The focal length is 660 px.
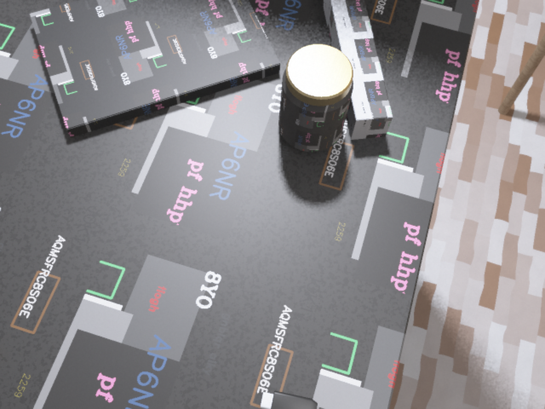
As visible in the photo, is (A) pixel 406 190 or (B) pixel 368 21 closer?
(A) pixel 406 190

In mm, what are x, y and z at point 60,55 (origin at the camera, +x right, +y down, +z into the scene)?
(-237, -166, 731)

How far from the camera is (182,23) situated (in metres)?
0.758

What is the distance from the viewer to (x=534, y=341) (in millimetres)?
1590

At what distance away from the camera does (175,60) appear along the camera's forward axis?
73.5 cm

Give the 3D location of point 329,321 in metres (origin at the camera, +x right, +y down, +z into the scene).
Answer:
(0.055, 0.112, 0.630)

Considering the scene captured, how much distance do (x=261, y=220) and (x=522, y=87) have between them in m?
1.318

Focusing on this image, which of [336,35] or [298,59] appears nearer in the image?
[298,59]

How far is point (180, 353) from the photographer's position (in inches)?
24.06

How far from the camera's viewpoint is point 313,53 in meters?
0.641

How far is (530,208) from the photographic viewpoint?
1746 millimetres

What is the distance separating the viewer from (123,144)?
705 mm

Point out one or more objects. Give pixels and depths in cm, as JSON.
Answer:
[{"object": "box", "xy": [365, 63], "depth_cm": 71.5}, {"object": "plug", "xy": [286, 401], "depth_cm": 58.4}, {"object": "book", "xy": [147, 55], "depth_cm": 73.6}, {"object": "jar", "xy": [315, 97], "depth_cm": 62.0}]

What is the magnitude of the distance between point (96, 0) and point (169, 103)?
0.164m

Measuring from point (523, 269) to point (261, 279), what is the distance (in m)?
1.217

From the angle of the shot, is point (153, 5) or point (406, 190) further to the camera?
point (153, 5)

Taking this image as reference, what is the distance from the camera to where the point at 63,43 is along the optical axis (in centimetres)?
73.9

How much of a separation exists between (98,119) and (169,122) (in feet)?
0.249
